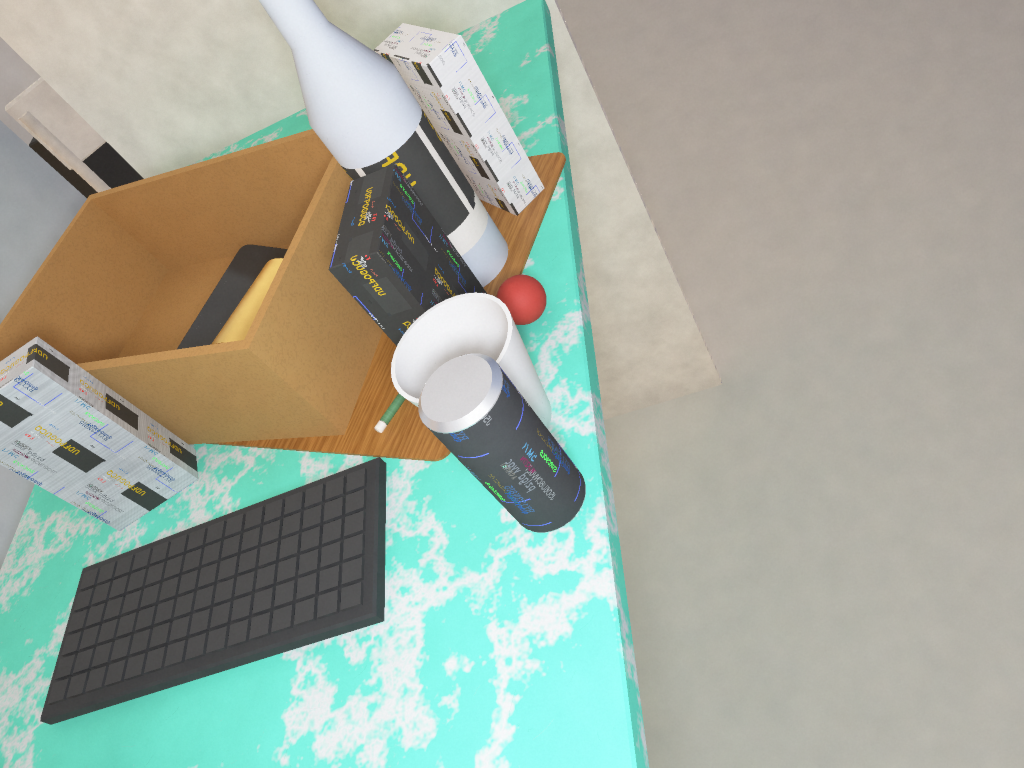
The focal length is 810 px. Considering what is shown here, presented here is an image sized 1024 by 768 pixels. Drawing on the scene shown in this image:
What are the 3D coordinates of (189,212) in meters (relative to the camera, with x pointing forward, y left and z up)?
(0.872, 0.348, 0.185)

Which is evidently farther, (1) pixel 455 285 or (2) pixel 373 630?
(1) pixel 455 285

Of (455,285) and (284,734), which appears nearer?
(284,734)

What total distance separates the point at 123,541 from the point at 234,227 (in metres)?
0.35

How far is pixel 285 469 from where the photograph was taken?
679mm

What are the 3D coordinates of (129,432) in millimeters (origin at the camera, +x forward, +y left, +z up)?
(665, 314, -40)

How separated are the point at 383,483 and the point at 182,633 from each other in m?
0.18

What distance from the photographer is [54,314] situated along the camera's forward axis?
843 mm

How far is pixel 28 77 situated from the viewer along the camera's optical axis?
3338 mm

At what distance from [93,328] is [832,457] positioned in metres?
1.14

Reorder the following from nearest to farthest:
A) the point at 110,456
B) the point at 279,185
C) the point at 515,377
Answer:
the point at 515,377
the point at 110,456
the point at 279,185

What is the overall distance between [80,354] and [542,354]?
1.775 feet

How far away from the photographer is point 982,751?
105.9 centimetres

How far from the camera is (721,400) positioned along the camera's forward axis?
1.55 metres

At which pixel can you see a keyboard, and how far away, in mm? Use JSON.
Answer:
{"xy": [226, 593], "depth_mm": 602}

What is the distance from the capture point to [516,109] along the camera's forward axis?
846 millimetres

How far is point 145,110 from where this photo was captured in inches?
42.39

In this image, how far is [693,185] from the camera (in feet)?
6.33

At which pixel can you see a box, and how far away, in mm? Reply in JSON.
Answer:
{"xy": [464, 114], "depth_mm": 657}
